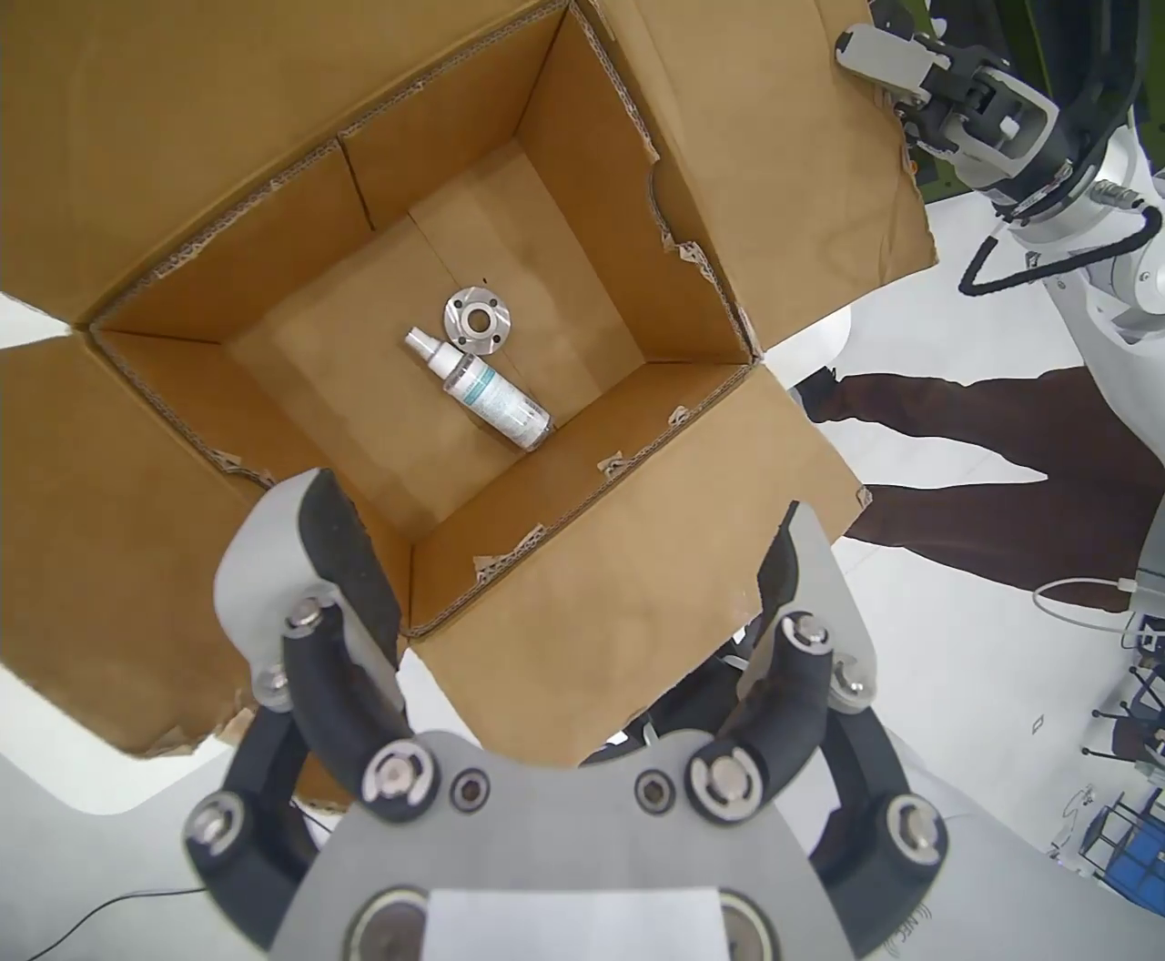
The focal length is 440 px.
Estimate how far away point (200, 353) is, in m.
0.267
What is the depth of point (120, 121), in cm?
14.5
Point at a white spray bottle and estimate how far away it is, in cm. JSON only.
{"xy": [483, 393], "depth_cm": 34.4}
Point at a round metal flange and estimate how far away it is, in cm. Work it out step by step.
Location: (476, 320)
Endpoints: (450, 296), (502, 345)
Apparent size = sqrt((502 - 450)**2 + (345 - 296)**2) = 71 px
Physical size ~ 5.6 cm
Depth = focal length * physical size / apparent size = 440 * 5.6 / 71 = 34.7 cm
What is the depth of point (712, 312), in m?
0.288
